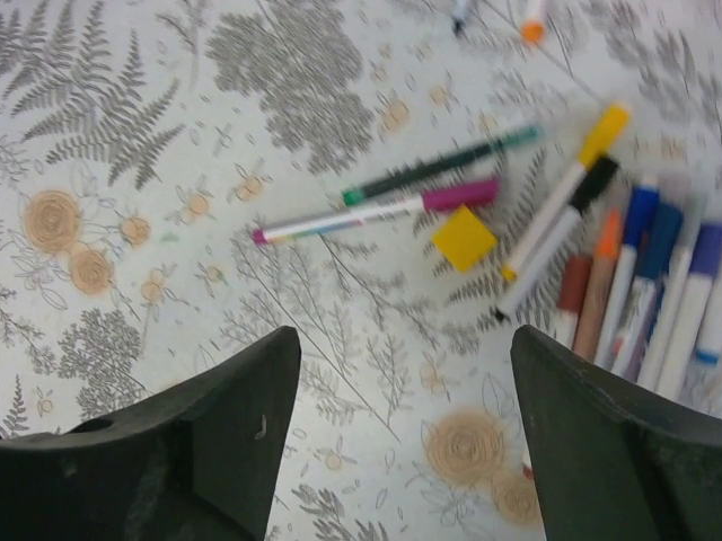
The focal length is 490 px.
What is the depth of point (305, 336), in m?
0.287
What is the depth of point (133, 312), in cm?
29.9
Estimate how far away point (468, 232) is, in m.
0.252
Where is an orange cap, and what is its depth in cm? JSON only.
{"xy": [610, 237], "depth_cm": 25.8}
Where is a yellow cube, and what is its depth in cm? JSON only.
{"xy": [464, 241], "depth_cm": 25.2}
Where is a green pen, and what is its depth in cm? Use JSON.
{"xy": [407, 175], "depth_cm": 27.4}
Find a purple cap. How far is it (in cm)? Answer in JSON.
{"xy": [474, 194], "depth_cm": 26.5}
